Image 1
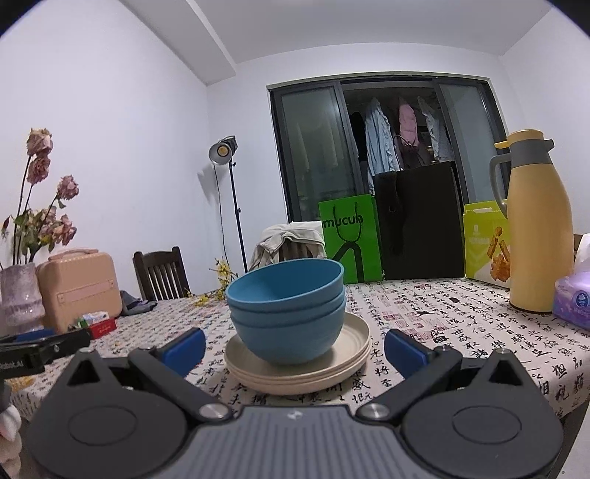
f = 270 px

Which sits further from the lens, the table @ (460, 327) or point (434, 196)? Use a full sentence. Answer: Checking point (434, 196) against the table @ (460, 327), the farther from the camera turns out to be point (434, 196).
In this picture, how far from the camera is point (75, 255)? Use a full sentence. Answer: The distance between the camera and point (75, 255) comes out to 0.7 m.
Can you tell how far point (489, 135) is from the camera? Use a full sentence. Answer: The depth of point (489, 135) is 2.1 m.
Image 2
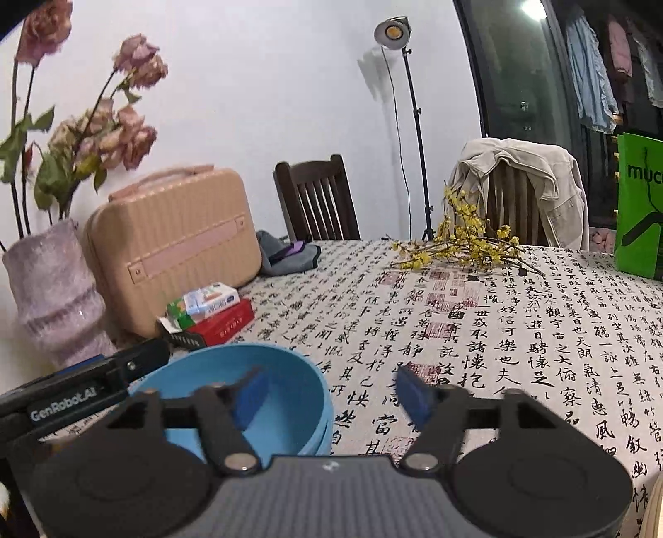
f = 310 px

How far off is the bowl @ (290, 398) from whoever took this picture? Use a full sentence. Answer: The depth at the bowl @ (290, 398) is 0.2 m.
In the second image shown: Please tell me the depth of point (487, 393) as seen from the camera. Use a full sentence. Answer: The photo places point (487, 393) at a depth of 0.3 m.
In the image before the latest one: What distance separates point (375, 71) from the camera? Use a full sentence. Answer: Point (375, 71) appears at a camera distance of 2.1 m.
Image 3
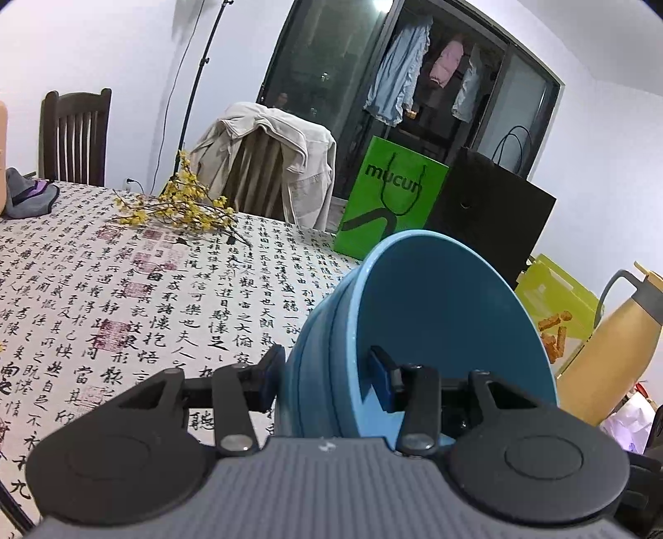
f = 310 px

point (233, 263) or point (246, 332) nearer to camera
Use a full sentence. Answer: Of point (233, 263) and point (246, 332), the camera is closer to point (246, 332).
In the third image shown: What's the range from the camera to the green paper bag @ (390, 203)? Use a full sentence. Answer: The estimated depth of the green paper bag @ (390, 203) from the camera is 0.7 m.
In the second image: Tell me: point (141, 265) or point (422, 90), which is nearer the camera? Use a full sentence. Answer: Depth-wise, of point (141, 265) and point (422, 90), the nearer is point (141, 265).
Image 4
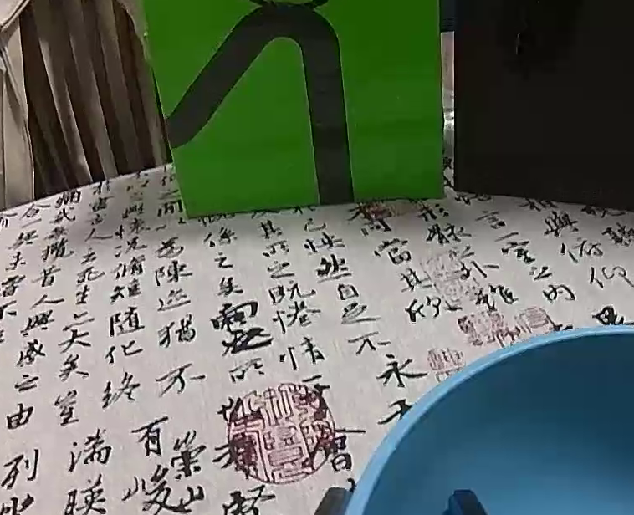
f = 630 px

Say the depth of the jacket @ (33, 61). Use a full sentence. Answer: In camera coordinates, the jacket @ (33, 61) has a depth of 1.0 m.
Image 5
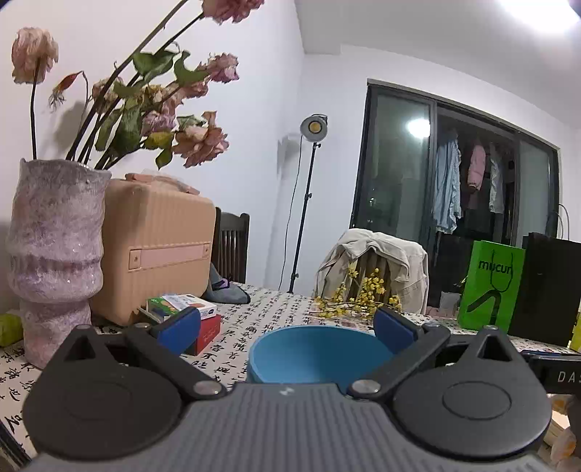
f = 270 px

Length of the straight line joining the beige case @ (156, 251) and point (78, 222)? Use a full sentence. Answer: The distance of the beige case @ (156, 251) from point (78, 222) is about 0.2 m.
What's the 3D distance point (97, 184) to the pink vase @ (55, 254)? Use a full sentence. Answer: Between point (97, 184) and the pink vase @ (55, 254), the distance is 0.1 m.
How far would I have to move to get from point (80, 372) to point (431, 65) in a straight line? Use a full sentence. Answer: A string stretched from point (80, 372) to point (431, 65) would measure 3.0 m.
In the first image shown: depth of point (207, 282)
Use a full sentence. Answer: The distance between the camera and point (207, 282) comes out to 2.0 m.
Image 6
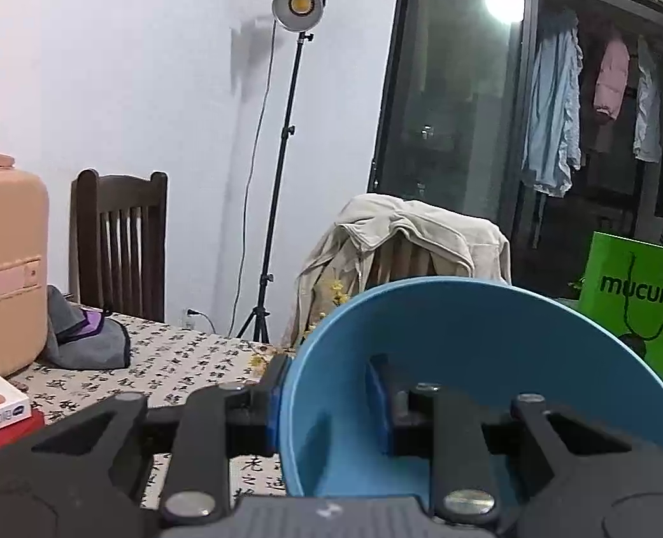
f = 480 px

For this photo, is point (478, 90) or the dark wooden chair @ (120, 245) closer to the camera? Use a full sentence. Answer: Point (478, 90) and the dark wooden chair @ (120, 245) differ in depth, and the closer of them is the dark wooden chair @ (120, 245).
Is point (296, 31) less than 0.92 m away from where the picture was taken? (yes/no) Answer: No
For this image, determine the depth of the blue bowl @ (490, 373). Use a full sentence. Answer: In camera coordinates, the blue bowl @ (490, 373) has a depth of 0.2 m.
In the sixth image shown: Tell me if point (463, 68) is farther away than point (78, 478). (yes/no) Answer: Yes
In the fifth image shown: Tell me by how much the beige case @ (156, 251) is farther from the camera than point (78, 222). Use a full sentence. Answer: The front-to-back separation from point (78, 222) back to the beige case @ (156, 251) is 0.2 m.
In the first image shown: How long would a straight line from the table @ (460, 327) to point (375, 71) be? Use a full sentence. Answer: Measured in 3D, the distance from the table @ (460, 327) to point (375, 71) is 2.7 m.
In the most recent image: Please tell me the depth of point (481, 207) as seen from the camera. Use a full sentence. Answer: Seen from the camera, point (481, 207) lies at a depth of 2.2 m.
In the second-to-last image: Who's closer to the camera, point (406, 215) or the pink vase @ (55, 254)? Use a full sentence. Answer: Between point (406, 215) and the pink vase @ (55, 254), the lens is nearest to the pink vase @ (55, 254).
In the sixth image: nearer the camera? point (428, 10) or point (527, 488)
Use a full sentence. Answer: Of point (527, 488) and point (428, 10), the one nearer the lens is point (527, 488).
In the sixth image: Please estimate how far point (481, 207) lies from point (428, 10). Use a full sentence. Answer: Going straight from point (481, 207) to point (428, 10) covers 1.0 m.
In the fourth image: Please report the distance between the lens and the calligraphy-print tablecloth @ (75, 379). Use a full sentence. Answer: Seen from the camera, the calligraphy-print tablecloth @ (75, 379) lies at a depth of 0.3 m.
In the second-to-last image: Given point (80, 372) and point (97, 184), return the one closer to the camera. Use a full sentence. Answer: Between point (80, 372) and point (97, 184), the lens is nearest to point (80, 372).
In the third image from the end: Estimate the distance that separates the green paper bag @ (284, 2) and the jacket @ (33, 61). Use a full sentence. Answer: A string stretched from the green paper bag @ (284, 2) to the jacket @ (33, 61) would measure 0.8 m.
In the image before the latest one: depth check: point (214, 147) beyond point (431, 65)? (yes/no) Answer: No
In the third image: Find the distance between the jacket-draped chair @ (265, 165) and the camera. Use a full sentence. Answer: By my estimate, the jacket-draped chair @ (265, 165) is 1.3 m from the camera.
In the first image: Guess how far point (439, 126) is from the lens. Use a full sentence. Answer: Point (439, 126) has a depth from the camera of 2.7 m.
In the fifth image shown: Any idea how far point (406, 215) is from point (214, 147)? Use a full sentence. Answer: Between point (406, 215) and point (214, 147), the distance is 2.2 m.
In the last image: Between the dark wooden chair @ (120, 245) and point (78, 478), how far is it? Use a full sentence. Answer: The distance of point (78, 478) from the dark wooden chair @ (120, 245) is about 1.1 m.
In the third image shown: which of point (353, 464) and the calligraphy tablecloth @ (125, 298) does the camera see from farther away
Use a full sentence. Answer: Comparing point (353, 464) with the calligraphy tablecloth @ (125, 298), the object at greater depth is the calligraphy tablecloth @ (125, 298).
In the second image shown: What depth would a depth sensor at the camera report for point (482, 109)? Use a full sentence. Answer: Point (482, 109) has a depth from the camera of 1.5 m.
